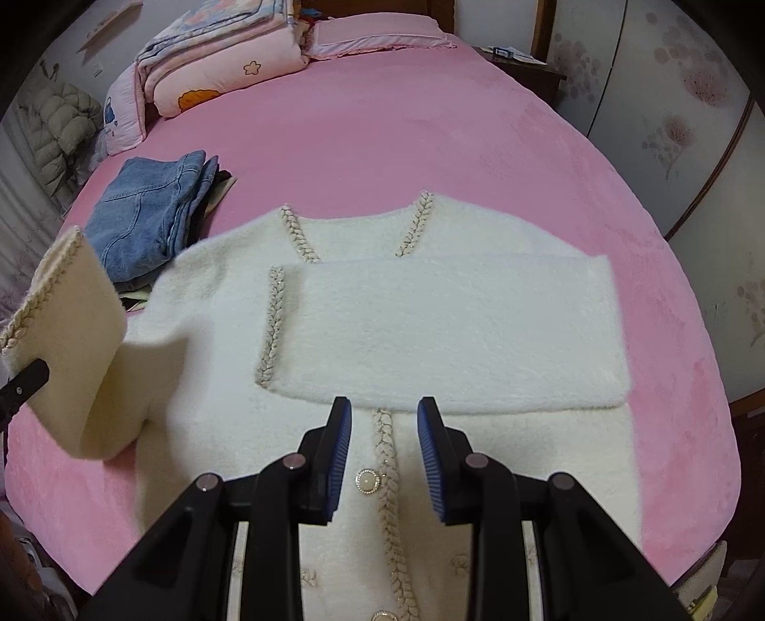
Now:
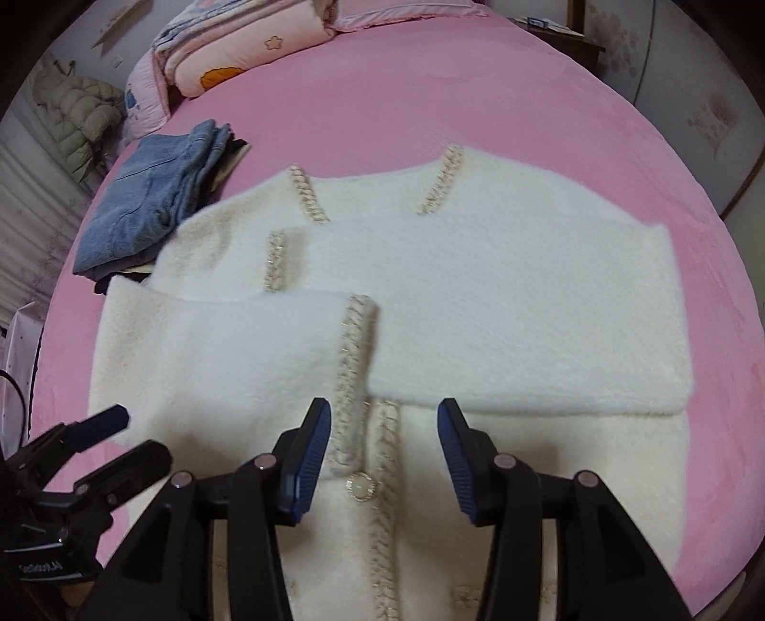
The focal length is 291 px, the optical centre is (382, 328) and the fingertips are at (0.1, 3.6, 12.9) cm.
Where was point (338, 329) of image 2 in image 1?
[337, 353]
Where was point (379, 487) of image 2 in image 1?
[384, 479]
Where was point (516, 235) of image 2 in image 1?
[480, 273]
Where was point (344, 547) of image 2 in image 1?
[356, 535]
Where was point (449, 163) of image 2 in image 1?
[422, 208]
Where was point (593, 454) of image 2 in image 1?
[551, 441]
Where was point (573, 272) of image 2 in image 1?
[528, 302]
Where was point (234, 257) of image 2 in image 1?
[232, 288]
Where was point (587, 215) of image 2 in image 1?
[540, 253]
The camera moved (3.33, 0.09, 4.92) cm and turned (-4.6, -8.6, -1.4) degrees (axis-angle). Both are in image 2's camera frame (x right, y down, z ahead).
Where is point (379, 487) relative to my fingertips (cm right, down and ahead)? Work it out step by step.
Match in image 1: (384, 479)
Lens distortion: noticeable, but triangulation still works here
Without the rotation = (384, 479) rotated by (4.6, 8.6, 1.4) degrees = (424, 452)
Shift in x = 424 - 379 = 45 px
Pixels from centre = 424 - 382 = 42 px
Depth = (focal length * move right - pixels from centre * move ahead) / shift = (291 * 3.33 - 42 * 4.92) / 45 = (969.03 - 206.64) / 45 = 762.39 / 45 = 16.9 cm
Right of the camera ≈ -0.2 cm
Down from the camera ≈ 10.3 cm
Offset = (right, down, depth) - fingertips = (-0.2, 10.3, 16.9) - (0.1, 3.6, 12.9) = (-0.3, 6.7, 4.0) cm
Would closing now pinch that exact spot? no
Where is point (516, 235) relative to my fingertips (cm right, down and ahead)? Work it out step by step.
Match in image 1: (480, 273)
Lens distortion: too large to triangulate
Estimated depth ≈ 22.2 cm
Right of the camera ≈ 11.5 cm
Down from the camera ≈ -8.0 cm
Offset = (right, down, depth) - fingertips = (11.5, -8.0, 22.2) - (0.1, 3.6, 12.9) = (11.4, -11.6, 9.3) cm
Would closing now pinch that exact spot? no
